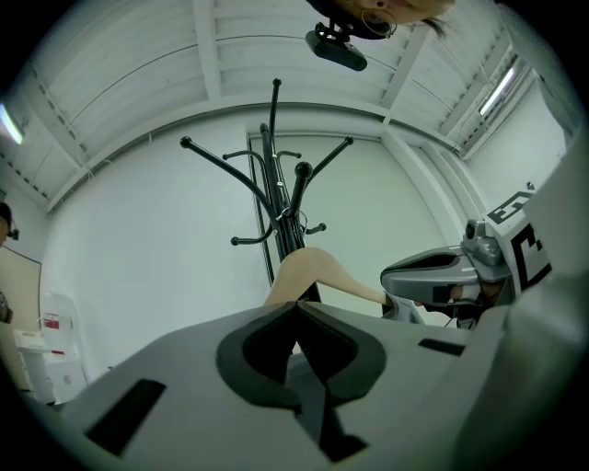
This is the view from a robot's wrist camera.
Q: Can you tell how far the spot at pixel column 410, row 264 is from the camera?
A: 14.2 centimeters
Q: how far away is the spot at pixel column 267, row 160 from the camera in this shot
A: 31.5 centimeters
Q: I'd like the distance from the camera to the spot at pixel column 341, row 193.
A: 97.5 centimeters
Q: Need depth of the spot at pixel column 409, row 142 from the camera.
A: 154.6 centimeters
